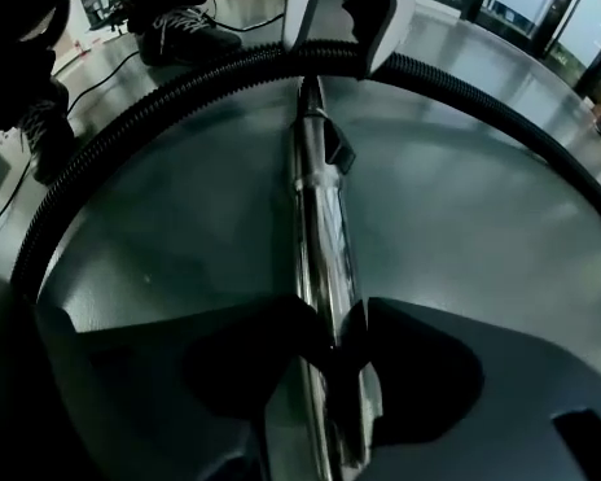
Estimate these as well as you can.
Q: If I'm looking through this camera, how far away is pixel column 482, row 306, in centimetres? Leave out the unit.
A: 12.9
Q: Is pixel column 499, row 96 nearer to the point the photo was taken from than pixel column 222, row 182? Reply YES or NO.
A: NO
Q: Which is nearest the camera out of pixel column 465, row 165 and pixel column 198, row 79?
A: pixel column 198, row 79
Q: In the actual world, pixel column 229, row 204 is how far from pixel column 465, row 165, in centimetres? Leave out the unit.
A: 25.5
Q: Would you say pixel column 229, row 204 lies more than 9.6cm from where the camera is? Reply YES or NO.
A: YES
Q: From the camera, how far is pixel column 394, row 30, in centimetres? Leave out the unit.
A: 9.0
